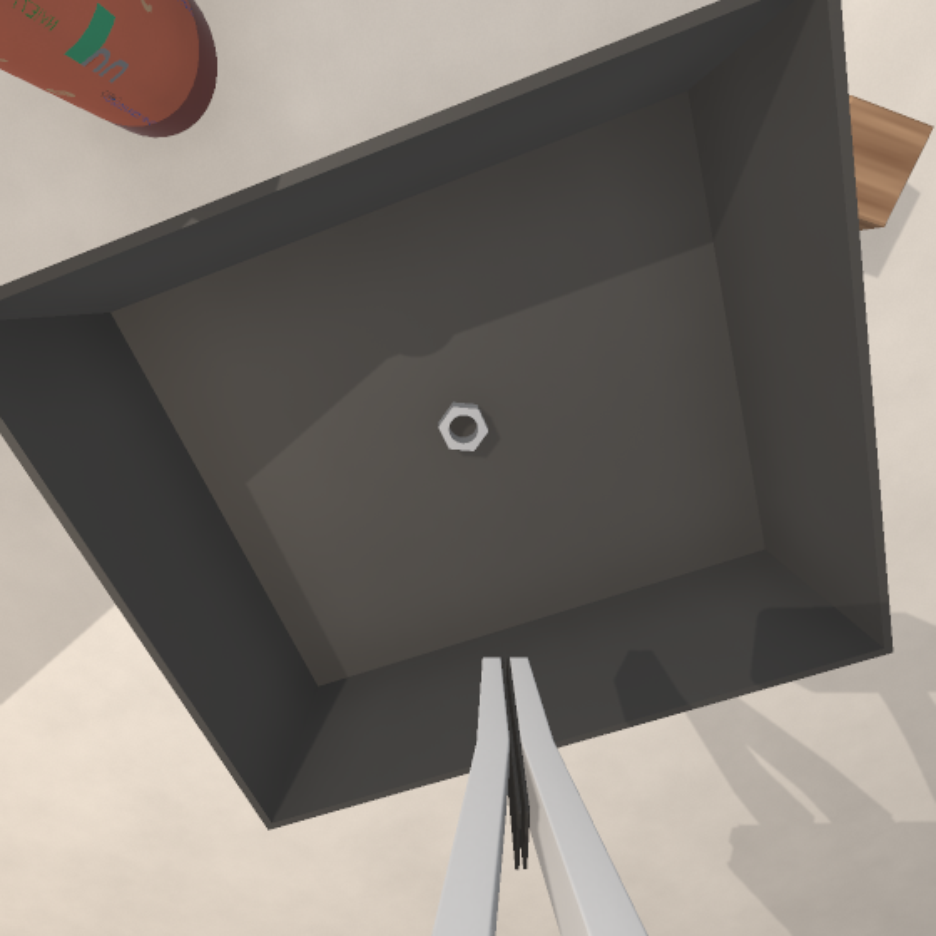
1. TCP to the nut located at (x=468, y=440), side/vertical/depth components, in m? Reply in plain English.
The move is 0.006 m to the left, 0.020 m up and 0.128 m forward.
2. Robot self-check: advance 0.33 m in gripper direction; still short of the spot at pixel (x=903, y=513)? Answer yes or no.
no
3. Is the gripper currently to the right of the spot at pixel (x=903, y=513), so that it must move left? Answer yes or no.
no
